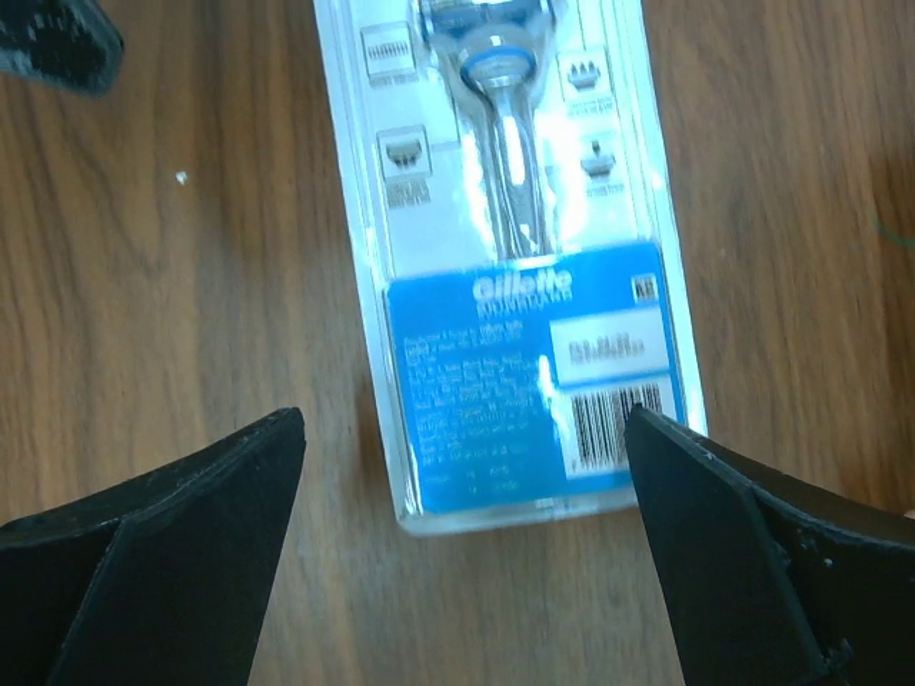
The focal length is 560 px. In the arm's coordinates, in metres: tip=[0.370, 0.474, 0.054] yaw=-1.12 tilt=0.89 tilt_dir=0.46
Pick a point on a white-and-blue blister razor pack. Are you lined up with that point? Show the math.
White-and-blue blister razor pack: at (501, 143)
Where the gripper would land if lowered vertically: (464, 414)
Offset right in the picture ~ 0.011 m
Offset up in the picture ~ 0.079 m
Picture right, in the arm's axes = (cos(yaw), sin(yaw)) = (cos(-1.12), sin(-1.12)) = (0.436, -0.900)
Picture up, in the arm's axes = (-sin(yaw), cos(yaw)) = (0.900, 0.436)
Move = offset right * picture right + offset up * picture up = 0.011 * (0.436, -0.900) + 0.079 * (0.900, 0.436) = (0.076, 0.025) m
New position = tip + move = (0.370, 0.474) + (0.076, 0.025) = (0.446, 0.499) m
Distance to move = sqrt(0.076**2 + 0.025**2) = 0.080 m
Lined up (within 0.02 m)? 0.080 >= 0.02, so no
